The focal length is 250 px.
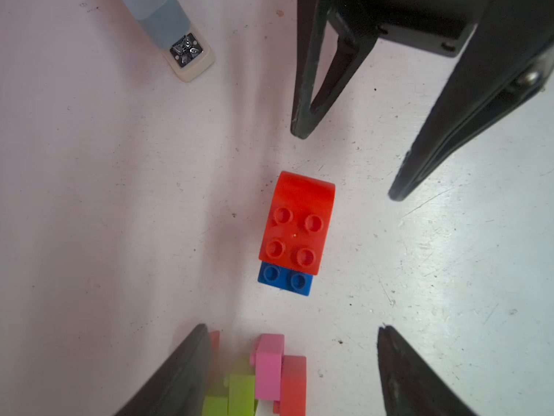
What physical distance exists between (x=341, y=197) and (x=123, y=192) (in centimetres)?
20.3

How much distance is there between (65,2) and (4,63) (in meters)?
0.084

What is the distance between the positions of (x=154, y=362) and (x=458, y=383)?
0.263 meters

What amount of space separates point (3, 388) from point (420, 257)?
0.390 meters

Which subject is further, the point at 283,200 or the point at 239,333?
the point at 239,333

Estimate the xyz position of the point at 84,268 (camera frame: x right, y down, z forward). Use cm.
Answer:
(-17.7, 5.2, 24.1)

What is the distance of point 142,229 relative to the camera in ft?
0.776

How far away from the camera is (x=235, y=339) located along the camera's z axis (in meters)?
0.223

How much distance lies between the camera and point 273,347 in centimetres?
19.7

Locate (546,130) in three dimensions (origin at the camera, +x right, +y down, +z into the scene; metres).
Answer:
(0.241, -0.065, 0.204)

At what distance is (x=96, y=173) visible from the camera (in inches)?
9.62

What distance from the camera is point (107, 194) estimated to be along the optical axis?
24.2 cm

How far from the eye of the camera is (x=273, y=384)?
18.7cm

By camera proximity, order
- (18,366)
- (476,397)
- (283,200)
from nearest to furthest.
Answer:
(283,200), (476,397), (18,366)

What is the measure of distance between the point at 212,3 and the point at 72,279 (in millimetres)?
280

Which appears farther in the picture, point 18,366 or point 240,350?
point 18,366

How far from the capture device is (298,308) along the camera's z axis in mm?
218

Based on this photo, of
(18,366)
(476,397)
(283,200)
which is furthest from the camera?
(18,366)

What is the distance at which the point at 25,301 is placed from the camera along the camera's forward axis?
24.5 centimetres

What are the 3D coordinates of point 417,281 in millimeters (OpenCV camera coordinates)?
(122, 60, 209)

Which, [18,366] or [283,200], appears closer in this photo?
[283,200]

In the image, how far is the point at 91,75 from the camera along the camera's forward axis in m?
0.250

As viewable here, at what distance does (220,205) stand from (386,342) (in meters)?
0.176
